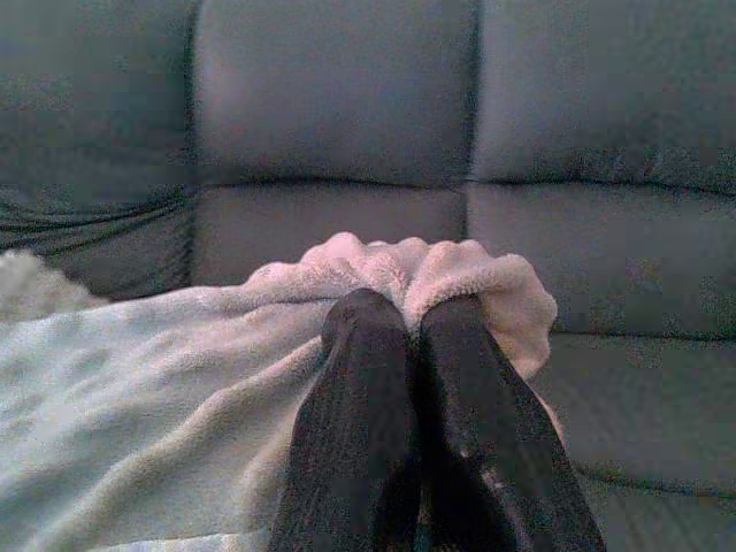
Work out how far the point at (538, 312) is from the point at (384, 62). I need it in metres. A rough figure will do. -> That's roughly 0.76 m.
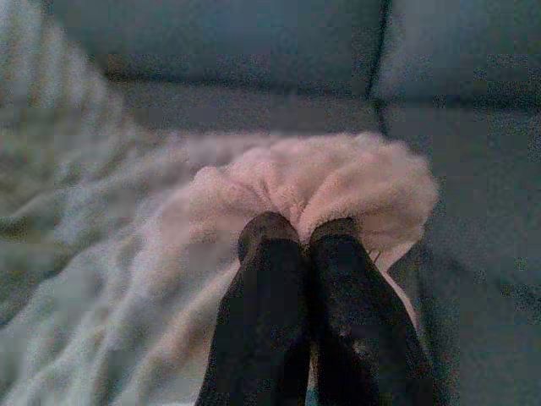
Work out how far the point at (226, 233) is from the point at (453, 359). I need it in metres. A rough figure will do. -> That's roughly 0.20 m.
